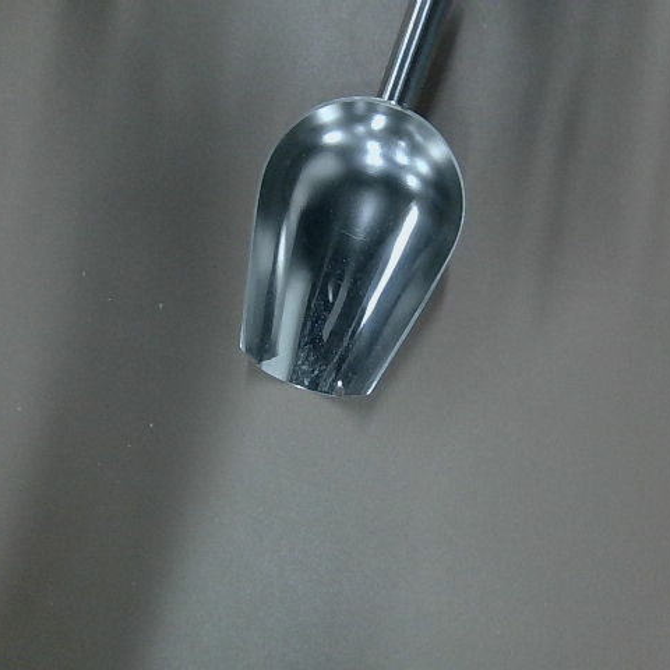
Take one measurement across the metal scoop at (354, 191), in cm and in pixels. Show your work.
True size ≈ 9.5 cm
Edge pixels: (262, 176), (462, 210)
Apparent size = √((462 − 262)² + (210 − 176)²) = 203 px
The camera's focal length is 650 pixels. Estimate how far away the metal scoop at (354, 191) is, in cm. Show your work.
Distance = focal length × true size ÷ apparent size = 650 × 9.5 ÷ 203 = 30.4 cm
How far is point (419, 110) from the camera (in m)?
0.34
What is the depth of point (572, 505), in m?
0.35
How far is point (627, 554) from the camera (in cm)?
35.0
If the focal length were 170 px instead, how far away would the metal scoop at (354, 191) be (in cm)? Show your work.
Distance = focal length × true size ÷ apparent size = 170 × 9.5 ÷ 203 = 8.0 cm
